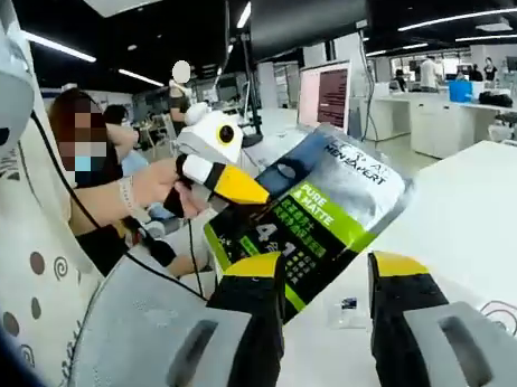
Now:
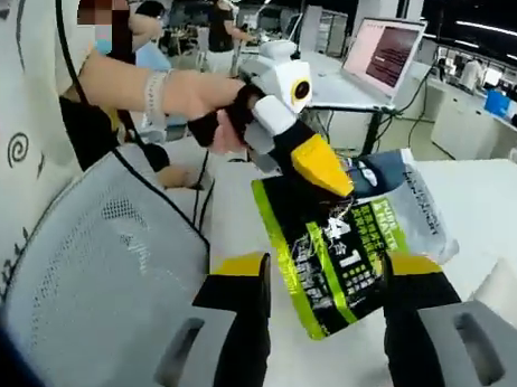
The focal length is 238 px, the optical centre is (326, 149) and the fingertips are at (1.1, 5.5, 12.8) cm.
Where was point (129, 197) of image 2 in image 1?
[149, 289]
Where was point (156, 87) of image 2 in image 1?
[128, 191]
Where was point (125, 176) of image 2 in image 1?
[142, 271]
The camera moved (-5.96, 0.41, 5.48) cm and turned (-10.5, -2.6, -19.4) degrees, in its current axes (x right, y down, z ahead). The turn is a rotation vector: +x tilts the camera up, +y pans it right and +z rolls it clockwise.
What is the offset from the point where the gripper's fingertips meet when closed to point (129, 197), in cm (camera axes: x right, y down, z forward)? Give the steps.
Same point in image 1: (149, 289)
Lens distortion: too large to triangulate
Depth by eye ≈ 16.7 cm
Right of the camera ≈ -19.1 cm
Down from the camera ≈ 4.6 cm
Offset = (right, down, depth) - fingertips = (-19.1, 4.6, 16.7) - (1.1, 5.5, 12.8) = (-20.2, -0.9, 3.9) cm
Is that point where the fingertips would close? no
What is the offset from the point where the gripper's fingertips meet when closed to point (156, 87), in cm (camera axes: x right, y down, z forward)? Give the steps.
Same point in image 1: (128, 191)
Lens distortion: too large to triangulate
Depth by eye ≈ 20.0 cm
Right of the camera ≈ -18.3 cm
Down from the camera ≈ -6.6 cm
Offset = (right, down, depth) - fingertips = (-18.3, -6.6, 20.0) - (1.1, 5.5, 12.8) = (-19.4, -12.1, 7.2) cm
Is that point where the fingertips would close? no
